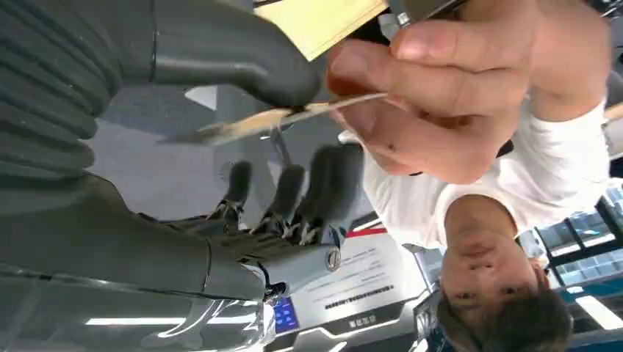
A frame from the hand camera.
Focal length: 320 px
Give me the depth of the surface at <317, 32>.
Approx. 48.4 cm.
